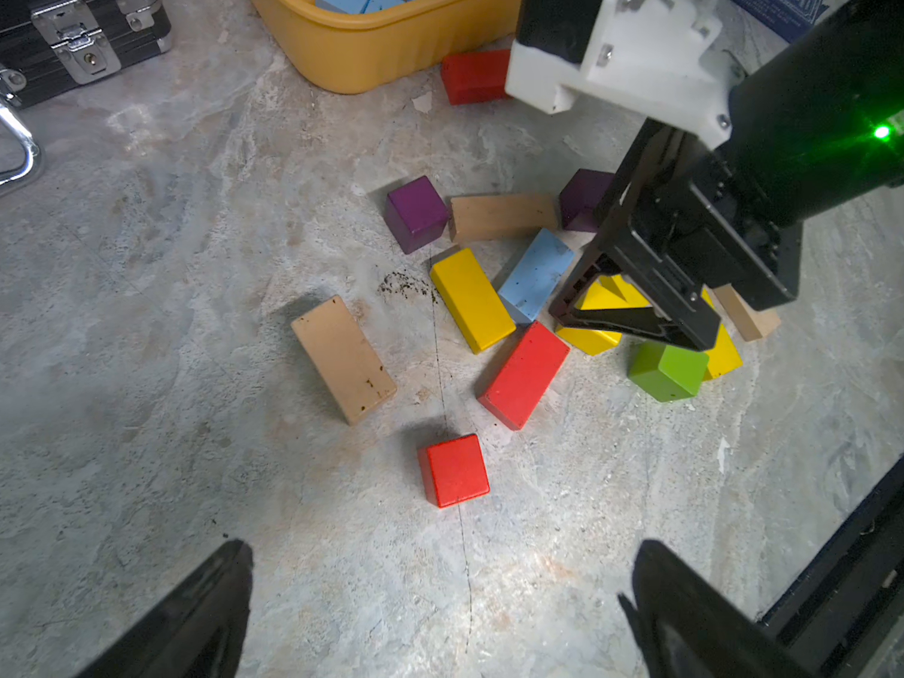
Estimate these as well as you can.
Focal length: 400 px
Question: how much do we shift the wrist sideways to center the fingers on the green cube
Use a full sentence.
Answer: Centering the tool tip on the green cube calls for a sideways translation of 5.5 inches to the right.

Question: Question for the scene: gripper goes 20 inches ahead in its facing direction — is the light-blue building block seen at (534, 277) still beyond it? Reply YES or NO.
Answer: NO

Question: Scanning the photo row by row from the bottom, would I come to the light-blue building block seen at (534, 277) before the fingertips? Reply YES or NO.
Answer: NO.

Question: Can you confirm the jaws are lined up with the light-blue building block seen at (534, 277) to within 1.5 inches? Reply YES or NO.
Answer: NO

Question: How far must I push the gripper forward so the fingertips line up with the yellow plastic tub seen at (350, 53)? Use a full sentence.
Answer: Along the tool axis, the yellow plastic tub sits beyond the tool tip by 9.3 inches.

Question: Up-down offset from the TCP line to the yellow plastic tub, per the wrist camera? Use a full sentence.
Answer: The TCP, moving up or down in the tool frame to center on the yellow plastic tub, needs to go 4.6 inches up.

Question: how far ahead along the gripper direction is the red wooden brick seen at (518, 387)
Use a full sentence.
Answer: The along-axis distance from the fingertips to the red wooden brick seen at (518, 387) works out to 5.4 inches.

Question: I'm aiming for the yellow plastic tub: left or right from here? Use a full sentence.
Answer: Relative to my fingers, the yellow plastic tub is on my left.

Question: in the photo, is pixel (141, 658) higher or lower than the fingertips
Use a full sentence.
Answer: Pixel (141, 658) is lower in the photo.

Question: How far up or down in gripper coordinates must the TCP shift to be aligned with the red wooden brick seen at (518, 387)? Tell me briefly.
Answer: It's 2.0 inches down in the gripper's frame.

